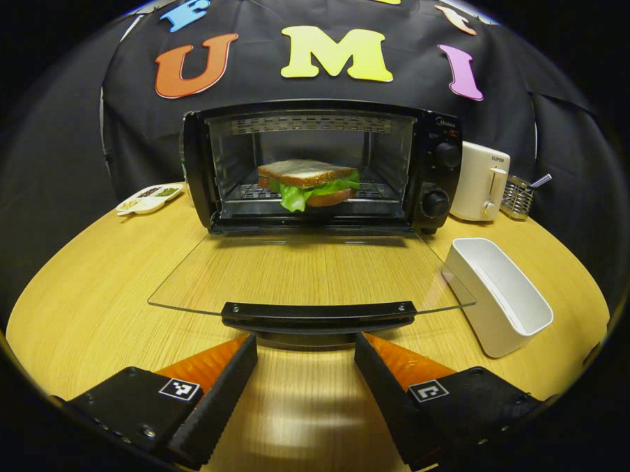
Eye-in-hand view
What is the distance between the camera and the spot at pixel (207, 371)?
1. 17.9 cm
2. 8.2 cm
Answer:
2
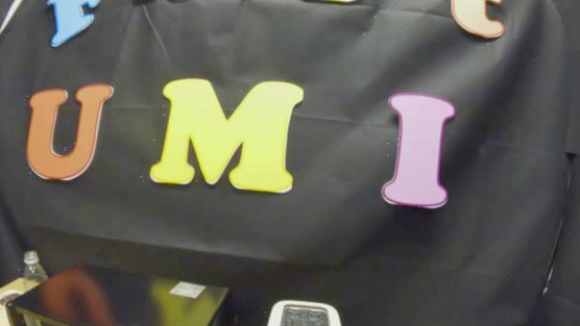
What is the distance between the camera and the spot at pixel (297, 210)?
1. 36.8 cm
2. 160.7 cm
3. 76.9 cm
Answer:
3
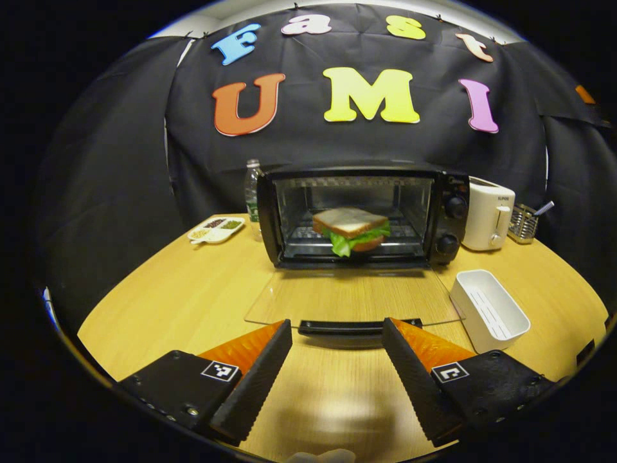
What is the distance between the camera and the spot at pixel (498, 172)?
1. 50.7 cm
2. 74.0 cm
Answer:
1
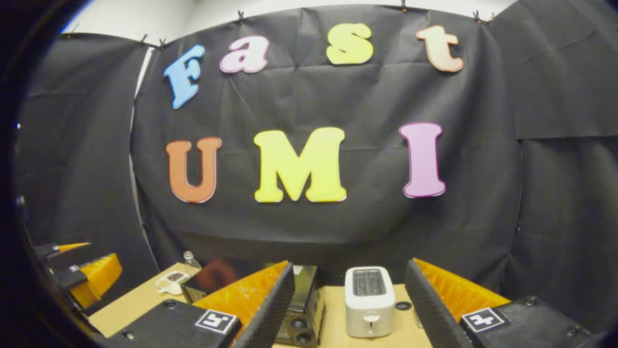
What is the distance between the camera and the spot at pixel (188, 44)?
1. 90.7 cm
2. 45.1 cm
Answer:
1
